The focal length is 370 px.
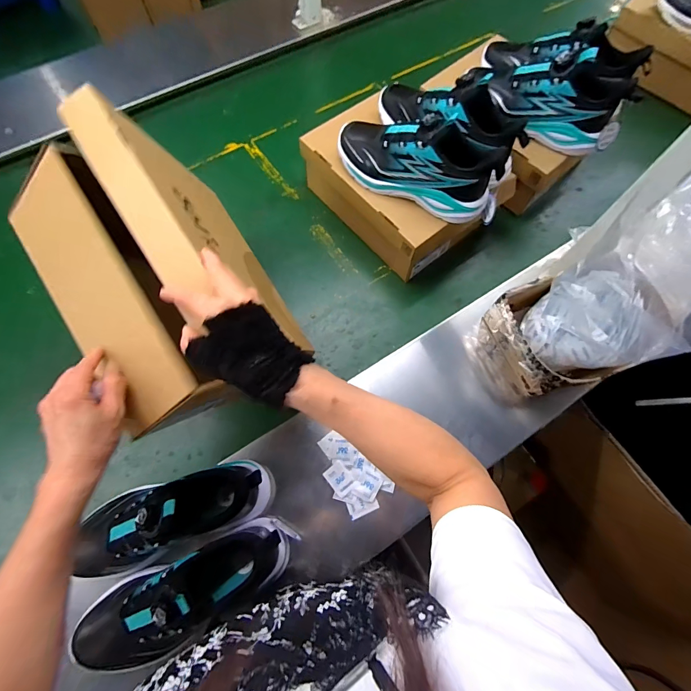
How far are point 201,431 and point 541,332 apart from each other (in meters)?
0.56

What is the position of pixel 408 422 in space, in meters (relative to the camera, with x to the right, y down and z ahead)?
(0.056, 0.069, 0.328)

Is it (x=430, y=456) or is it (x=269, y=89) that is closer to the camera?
(x=430, y=456)

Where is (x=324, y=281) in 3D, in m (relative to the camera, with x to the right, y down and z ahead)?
(-0.040, -0.123, 0.708)

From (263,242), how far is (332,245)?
135 mm

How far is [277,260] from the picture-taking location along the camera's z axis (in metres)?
0.71

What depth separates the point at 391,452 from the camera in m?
0.32

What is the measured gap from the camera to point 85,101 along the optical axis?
36.4 cm

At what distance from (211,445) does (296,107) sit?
84.9 centimetres

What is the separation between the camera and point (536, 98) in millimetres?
635

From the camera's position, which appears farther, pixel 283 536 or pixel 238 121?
pixel 238 121

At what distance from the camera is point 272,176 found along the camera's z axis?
799 millimetres

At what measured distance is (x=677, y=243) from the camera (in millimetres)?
691

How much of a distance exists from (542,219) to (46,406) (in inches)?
35.12

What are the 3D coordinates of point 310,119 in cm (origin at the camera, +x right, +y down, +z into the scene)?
(-8.2, -53.7, 87.1)

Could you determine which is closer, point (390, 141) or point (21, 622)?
point (21, 622)

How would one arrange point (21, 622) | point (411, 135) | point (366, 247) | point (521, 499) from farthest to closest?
point (521, 499) > point (366, 247) > point (411, 135) > point (21, 622)

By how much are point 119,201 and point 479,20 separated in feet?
3.77

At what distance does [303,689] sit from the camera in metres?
0.21

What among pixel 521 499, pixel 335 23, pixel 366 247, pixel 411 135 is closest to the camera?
pixel 411 135

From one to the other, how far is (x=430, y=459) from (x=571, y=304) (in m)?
0.41

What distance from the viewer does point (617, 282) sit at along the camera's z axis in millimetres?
567

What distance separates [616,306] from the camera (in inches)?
22.23
